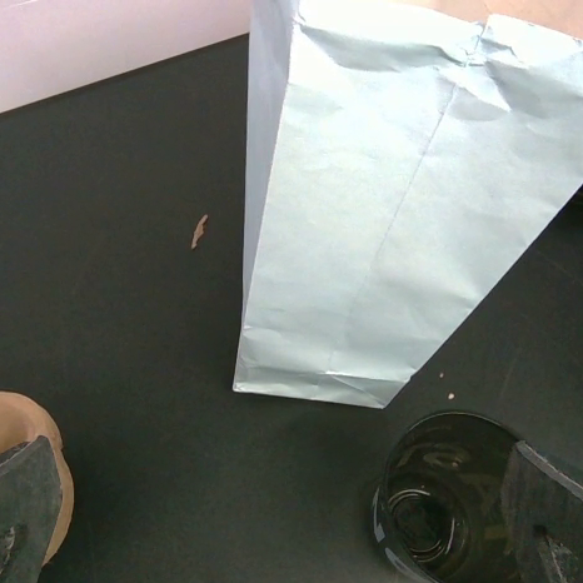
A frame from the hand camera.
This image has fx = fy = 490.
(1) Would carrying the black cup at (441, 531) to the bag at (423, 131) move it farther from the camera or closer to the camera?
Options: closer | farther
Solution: closer
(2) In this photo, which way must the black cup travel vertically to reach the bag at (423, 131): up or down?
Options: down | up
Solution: up
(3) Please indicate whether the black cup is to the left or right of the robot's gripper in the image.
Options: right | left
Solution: right
